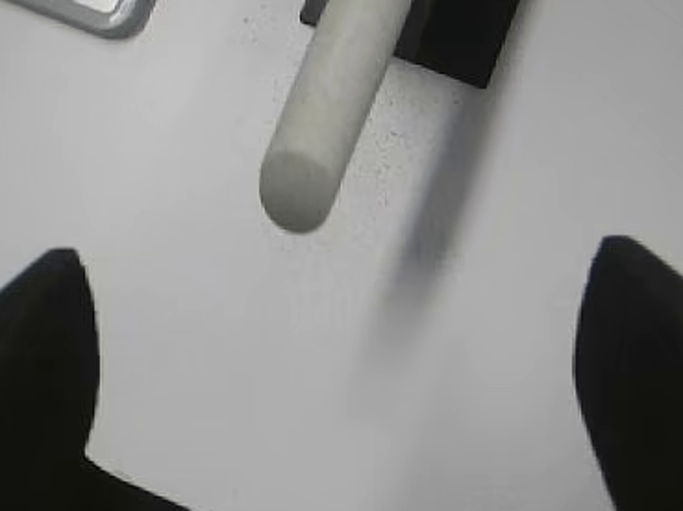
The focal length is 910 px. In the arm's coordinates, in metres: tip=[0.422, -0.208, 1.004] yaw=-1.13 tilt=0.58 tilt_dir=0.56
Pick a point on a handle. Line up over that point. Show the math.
Handle: at (332, 97)
Going straight down, the gripper lands at: (376, 286)
Offset right in the image ≈ -0.006 m
Offset up in the image ≈ 0.044 m
Image right, in the arm's axes = (cos(yaw), sin(yaw)) = (cos(-1.13), sin(-1.13)) = (0.427, -0.904)
Image up, in the arm's axes = (-sin(yaw), cos(yaw)) = (0.904, 0.427)
Move = offset right * image right + offset up * image up = -0.006 * (0.427, -0.904) + 0.044 * (0.904, 0.427) = (0.037, 0.024) m
Goal = tip + move = (0.422, -0.208) + (0.037, 0.024) = (0.459, -0.184) m
Distance to move = sqrt(0.037^2 + 0.024^2) = 0.044 m
Lined up already (within 0.02 m)? 0.044 >= 0.02, so no
